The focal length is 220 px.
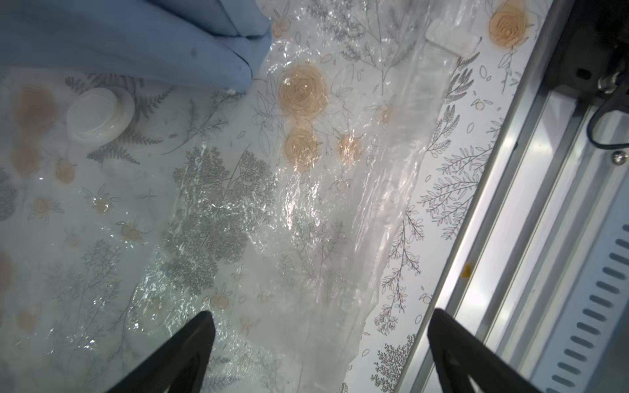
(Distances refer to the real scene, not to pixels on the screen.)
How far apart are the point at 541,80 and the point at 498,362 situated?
7.56 inches

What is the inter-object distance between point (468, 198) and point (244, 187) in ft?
0.578

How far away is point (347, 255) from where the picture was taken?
0.177 m

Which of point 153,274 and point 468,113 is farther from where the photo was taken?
point 153,274

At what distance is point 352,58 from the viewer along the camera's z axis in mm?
170

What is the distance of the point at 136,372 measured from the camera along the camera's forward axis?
63 millimetres

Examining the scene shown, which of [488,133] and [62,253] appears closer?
[488,133]

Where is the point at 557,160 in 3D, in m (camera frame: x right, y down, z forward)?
(0.179, -0.024, 0.164)

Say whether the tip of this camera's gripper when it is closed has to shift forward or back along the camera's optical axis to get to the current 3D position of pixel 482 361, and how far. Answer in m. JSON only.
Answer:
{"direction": "back", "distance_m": 0.029}

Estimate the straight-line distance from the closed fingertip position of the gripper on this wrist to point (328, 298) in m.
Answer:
0.090

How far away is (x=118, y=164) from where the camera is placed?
18.8 centimetres

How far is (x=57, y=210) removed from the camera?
0.638 feet

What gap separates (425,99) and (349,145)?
0.065 meters

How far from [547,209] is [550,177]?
2.2cm

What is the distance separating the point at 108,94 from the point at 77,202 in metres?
0.093

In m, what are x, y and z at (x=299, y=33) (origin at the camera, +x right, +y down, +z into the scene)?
(-0.013, -0.118, 0.172)

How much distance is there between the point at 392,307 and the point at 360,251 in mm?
50

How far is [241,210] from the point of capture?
0.598 ft

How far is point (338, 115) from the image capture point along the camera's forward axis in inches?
6.80

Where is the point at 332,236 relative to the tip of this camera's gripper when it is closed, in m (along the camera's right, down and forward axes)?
(0.012, -0.019, 0.082)

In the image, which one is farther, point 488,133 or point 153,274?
point 153,274

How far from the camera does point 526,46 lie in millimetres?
161

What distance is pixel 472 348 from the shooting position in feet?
0.234

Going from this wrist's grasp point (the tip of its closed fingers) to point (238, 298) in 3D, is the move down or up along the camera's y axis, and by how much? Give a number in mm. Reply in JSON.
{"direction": "down", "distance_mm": 31}

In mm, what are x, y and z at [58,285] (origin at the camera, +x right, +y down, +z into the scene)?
(-233, 76, 198)
